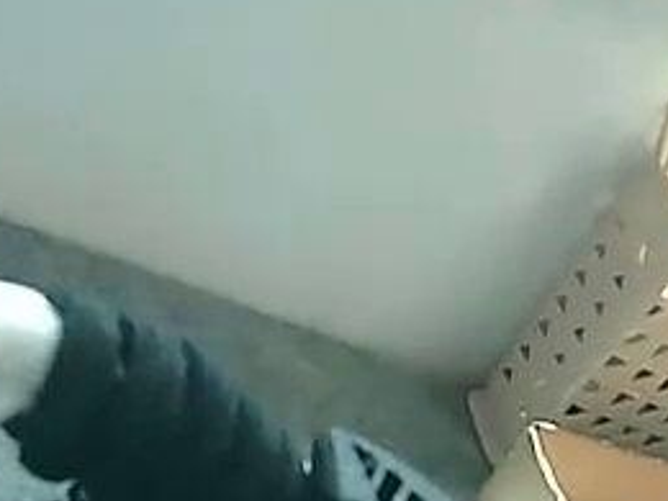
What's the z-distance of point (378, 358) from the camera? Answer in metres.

The camera is 0.590 m from point (378, 358).

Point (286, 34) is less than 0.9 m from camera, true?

Yes

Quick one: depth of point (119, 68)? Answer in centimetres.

That's 49.1 cm.

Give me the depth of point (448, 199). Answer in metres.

That's 0.560 m.

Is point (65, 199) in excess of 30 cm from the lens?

Yes

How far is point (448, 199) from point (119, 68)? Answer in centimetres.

The distance is about 17.0 cm.

